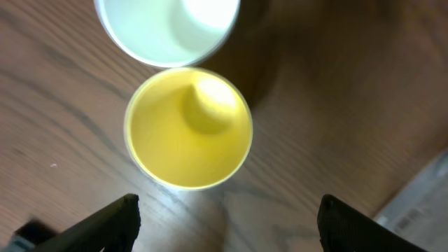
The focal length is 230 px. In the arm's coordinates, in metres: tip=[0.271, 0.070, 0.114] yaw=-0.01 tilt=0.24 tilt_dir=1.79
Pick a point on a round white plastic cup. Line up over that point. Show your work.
Round white plastic cup: pixel (169, 31)
Where the gripper would land: (232, 132)
Offset right in the image ≈ -0.054 m
Offset up in the image ≈ 0.087 m
Image right, in the arm's axes = (cos(yaw), sin(yaw)) = (cos(-0.01), sin(-0.01)) = (1.000, -0.010)
Image up, in the arm's axes = (-sin(yaw), cos(yaw)) = (0.010, 1.000)
Move = offset right * image right + offset up * image up = -0.054 * (1.000, -0.010) + 0.087 * (0.010, 1.000) = (-0.053, 0.088) m
Target = tip + move = (0.271, 0.070) + (-0.053, 0.088) = (0.218, 0.158) m
Length of the move = sqrt((-0.053)^2 + 0.088^2) = 0.103 m
Lined up before moving (within 0.02 m)? 0.103 >= 0.02, so no
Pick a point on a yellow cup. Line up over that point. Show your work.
Yellow cup: pixel (189, 130)
Where the gripper would land: (232, 132)
Offset right in the image ≈ -0.039 m
Offset up in the image ≈ 0.004 m
Image right, in the arm's axes = (cos(yaw), sin(yaw)) = (cos(-0.01), sin(-0.01)) = (1.000, -0.010)
Image up, in the arm's axes = (-sin(yaw), cos(yaw)) = (0.010, 1.000)
Move = offset right * image right + offset up * image up = -0.039 * (1.000, -0.010) + 0.004 * (0.010, 1.000) = (-0.039, 0.004) m
Target = tip + move = (0.271, 0.070) + (-0.039, 0.004) = (0.232, 0.074) m
Length of the move = sqrt((-0.039)^2 + 0.004^2) = 0.039 m
Lined up before moving (within 0.02 m)? 0.039 >= 0.02, so no
